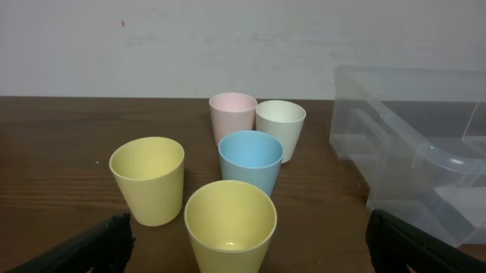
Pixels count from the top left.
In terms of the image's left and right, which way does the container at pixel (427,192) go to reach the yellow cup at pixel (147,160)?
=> left
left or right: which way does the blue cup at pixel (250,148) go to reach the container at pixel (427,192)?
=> right
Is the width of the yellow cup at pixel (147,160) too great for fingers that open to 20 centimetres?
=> no
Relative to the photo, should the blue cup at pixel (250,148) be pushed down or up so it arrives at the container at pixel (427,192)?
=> down
